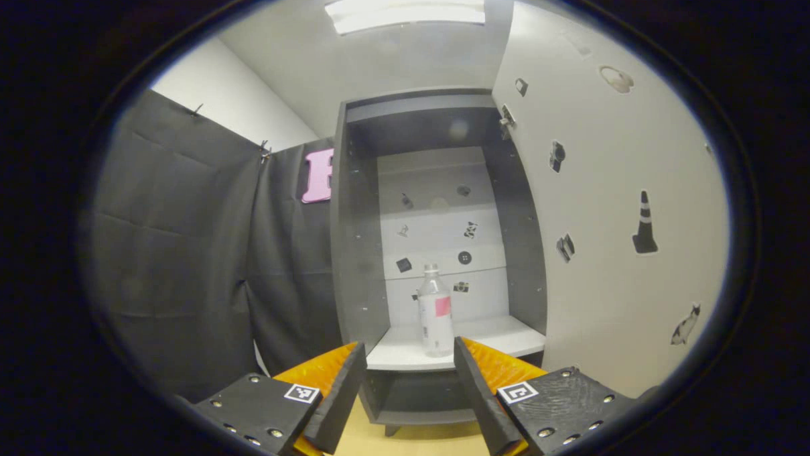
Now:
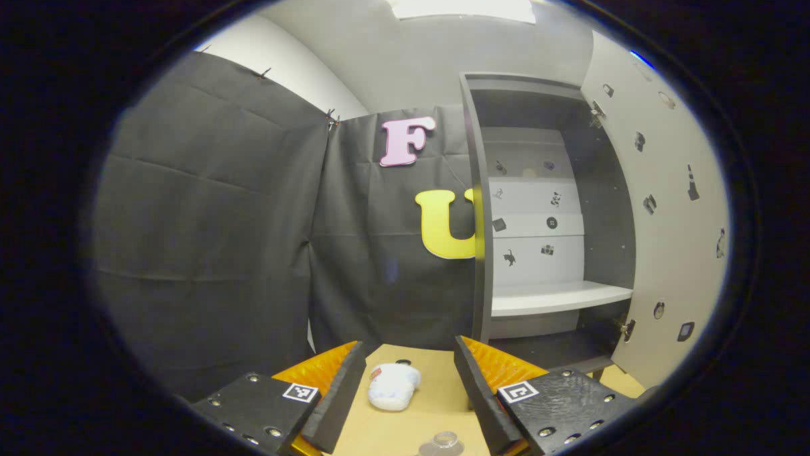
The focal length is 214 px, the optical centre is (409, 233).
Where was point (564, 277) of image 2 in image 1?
[484, 314]
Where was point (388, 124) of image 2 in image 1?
[311, 156]
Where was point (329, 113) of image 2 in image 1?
[262, 145]
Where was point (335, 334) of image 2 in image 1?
[282, 364]
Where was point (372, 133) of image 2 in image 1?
[297, 167]
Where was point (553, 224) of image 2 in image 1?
[466, 260]
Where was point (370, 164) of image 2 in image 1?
[293, 201]
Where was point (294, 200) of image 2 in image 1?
[227, 241]
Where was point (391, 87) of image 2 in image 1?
[334, 109]
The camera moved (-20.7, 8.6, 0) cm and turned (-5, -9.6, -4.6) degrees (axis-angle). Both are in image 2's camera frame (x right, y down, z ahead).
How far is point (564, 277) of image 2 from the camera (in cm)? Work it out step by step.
In image 1: (484, 314)
Lens distortion: too large to triangulate
Estimated depth ≈ 55.2 cm
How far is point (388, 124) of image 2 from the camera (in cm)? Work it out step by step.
In image 1: (311, 156)
Lens distortion: too large to triangulate
Estimated depth ≈ 108.2 cm
